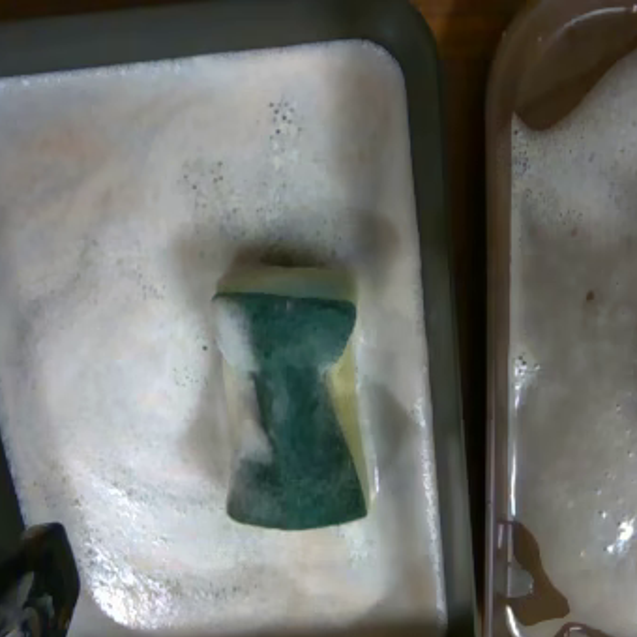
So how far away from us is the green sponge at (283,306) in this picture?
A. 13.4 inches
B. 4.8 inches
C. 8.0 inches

C

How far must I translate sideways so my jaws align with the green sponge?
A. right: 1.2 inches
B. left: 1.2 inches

B

